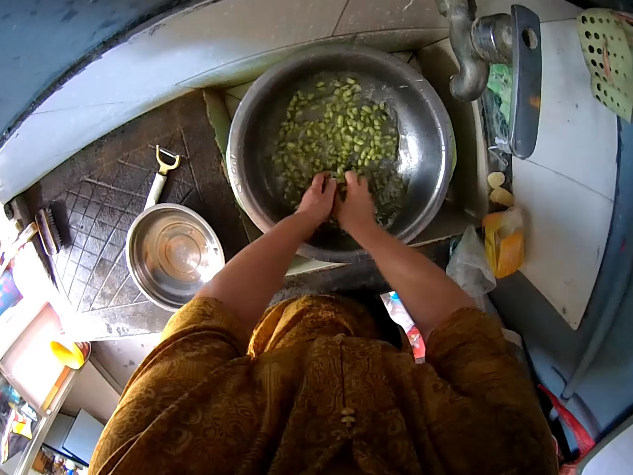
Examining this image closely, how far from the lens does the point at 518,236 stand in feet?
1.473

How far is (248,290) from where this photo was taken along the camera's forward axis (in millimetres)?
345

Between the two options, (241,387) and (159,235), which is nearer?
(241,387)

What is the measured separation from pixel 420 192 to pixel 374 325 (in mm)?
267

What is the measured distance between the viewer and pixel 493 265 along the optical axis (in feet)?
1.641

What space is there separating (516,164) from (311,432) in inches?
23.00

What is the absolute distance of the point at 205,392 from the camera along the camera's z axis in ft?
0.593

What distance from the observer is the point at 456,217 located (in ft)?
2.144

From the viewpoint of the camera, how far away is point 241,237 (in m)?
0.554

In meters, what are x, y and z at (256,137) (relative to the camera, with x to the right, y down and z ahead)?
(-0.104, -0.178, 0.477)

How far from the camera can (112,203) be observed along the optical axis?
1.729 feet

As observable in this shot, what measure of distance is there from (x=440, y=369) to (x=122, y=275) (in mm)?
679

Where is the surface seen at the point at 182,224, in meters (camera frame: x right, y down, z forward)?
(-0.271, -0.028, 0.536)

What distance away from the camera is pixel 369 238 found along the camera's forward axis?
45.5 cm

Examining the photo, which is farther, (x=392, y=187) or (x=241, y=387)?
(x=392, y=187)

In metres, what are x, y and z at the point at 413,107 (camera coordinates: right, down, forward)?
(0.180, -0.238, 0.465)

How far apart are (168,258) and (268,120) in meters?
0.358

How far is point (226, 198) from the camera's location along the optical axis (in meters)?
0.533

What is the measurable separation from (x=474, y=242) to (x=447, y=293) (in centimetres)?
20.1

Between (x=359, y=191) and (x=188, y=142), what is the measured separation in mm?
345
